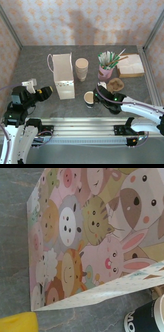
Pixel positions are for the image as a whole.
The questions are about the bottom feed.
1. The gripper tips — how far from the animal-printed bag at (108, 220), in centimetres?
9.5 cm.
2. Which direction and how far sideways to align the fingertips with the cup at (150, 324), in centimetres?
8.4 cm right.
